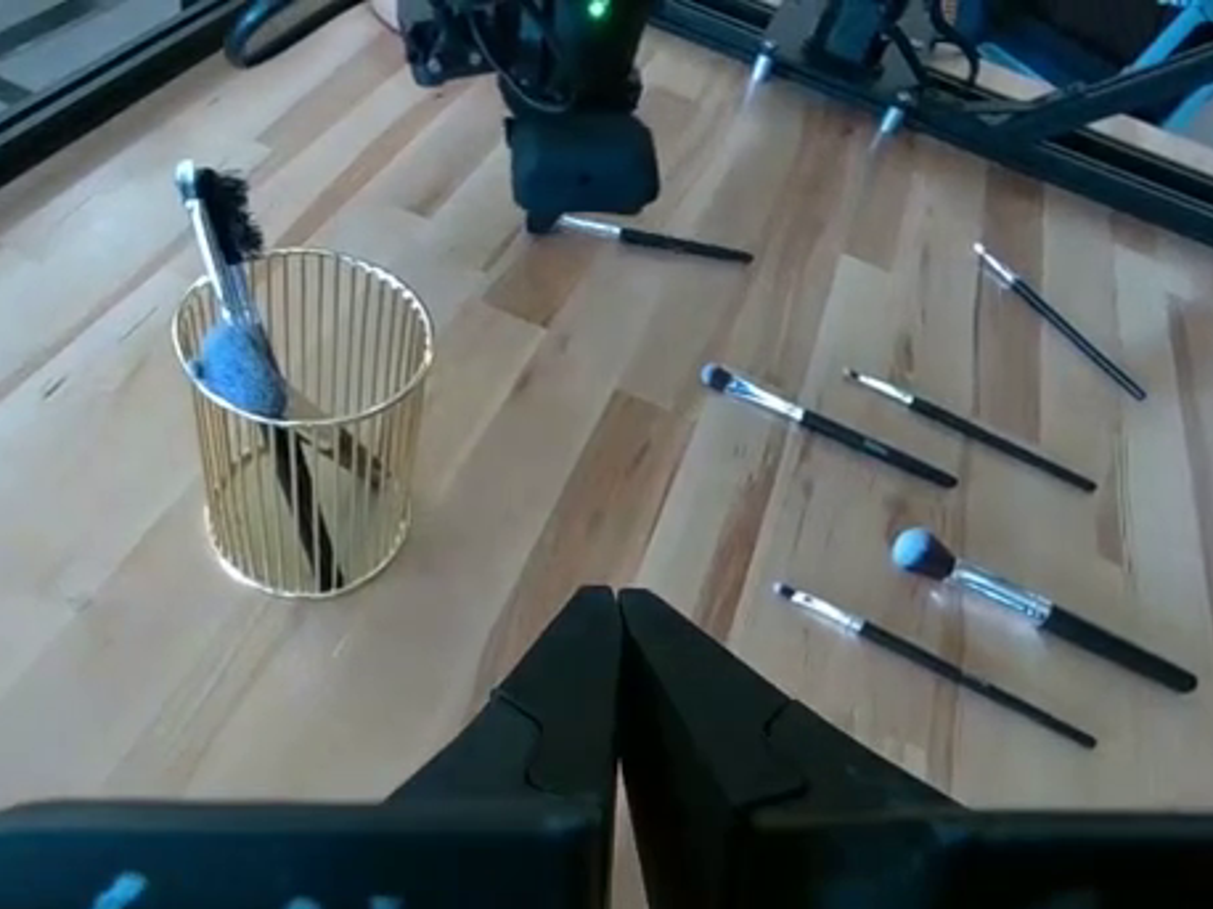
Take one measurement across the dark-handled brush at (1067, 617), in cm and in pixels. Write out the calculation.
Actual span ~ 14.8 cm
Edges: (896, 541), (1196, 676)
Span in pixels = sqrt((1196 - 896)**2 + (676 - 541)**2) = 329 px
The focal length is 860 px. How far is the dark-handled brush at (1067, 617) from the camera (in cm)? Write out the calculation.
Depth = focal length * actual span / span in pixels = 860 * 14.8 / 329 = 38.7 cm
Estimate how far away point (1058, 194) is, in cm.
65.1
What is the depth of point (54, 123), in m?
0.449
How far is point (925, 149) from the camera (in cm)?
65.0
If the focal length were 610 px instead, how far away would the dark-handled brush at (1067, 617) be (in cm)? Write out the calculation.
Depth = focal length * actual span / span in pixels = 610 * 14.8 / 329 = 27.4 cm
